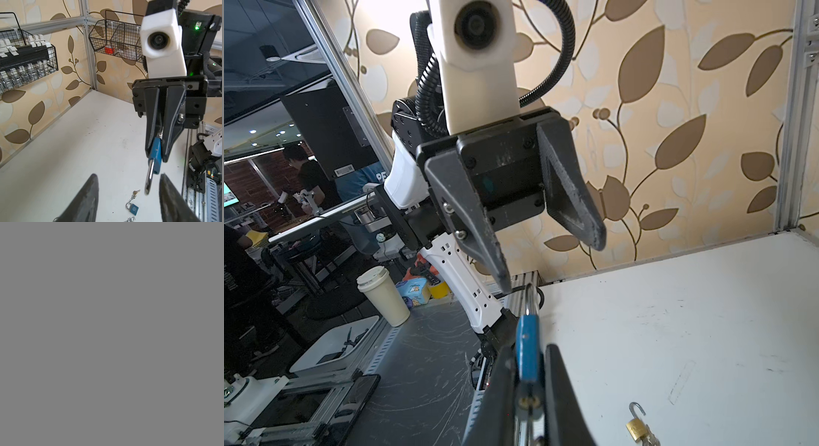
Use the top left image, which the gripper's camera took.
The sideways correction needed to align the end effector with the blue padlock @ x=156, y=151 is 2.7 centimetres to the right.
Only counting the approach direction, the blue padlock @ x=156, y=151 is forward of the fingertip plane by 2.9 centimetres.
